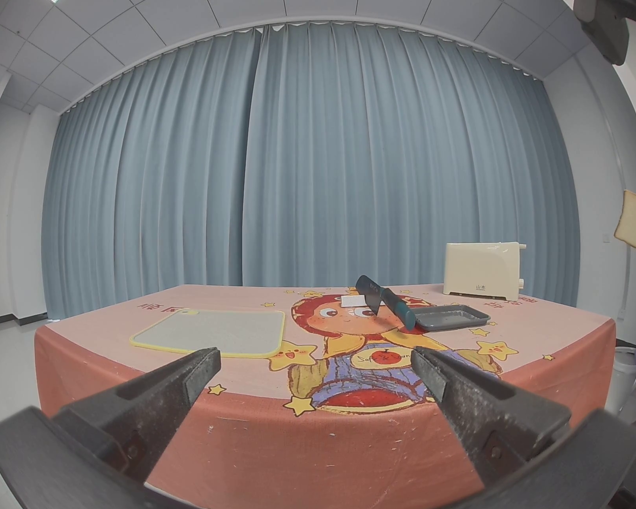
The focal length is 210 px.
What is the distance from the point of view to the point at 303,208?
3.944 feet

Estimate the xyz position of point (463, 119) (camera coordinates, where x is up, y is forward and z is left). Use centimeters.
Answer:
(100.8, 118.1, -110.6)

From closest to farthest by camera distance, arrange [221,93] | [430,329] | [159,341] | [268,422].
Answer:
[268,422] < [159,341] < [430,329] < [221,93]

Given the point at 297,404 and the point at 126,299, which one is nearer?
the point at 297,404

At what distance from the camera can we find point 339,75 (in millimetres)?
1168

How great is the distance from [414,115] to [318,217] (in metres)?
0.997

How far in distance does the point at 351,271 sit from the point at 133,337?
1.090 metres

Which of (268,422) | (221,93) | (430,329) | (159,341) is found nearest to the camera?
(268,422)

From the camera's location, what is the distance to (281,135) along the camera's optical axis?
3.813ft

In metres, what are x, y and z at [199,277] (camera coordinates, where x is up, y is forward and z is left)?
(-0.153, 1.223, 0.774)

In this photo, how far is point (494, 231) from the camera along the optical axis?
1220mm

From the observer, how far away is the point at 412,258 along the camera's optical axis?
121.2 centimetres

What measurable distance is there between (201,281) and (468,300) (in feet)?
4.549

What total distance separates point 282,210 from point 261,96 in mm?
833

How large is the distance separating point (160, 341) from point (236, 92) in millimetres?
1609

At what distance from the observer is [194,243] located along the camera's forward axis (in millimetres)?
1217

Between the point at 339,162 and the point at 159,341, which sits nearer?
the point at 159,341

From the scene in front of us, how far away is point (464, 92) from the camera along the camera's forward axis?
1165mm

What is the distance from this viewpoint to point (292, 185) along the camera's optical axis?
1205 millimetres

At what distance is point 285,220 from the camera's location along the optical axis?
1.202m

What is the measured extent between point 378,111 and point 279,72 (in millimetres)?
773

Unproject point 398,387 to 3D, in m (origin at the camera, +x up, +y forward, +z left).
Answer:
(-0.140, 0.186, -0.085)
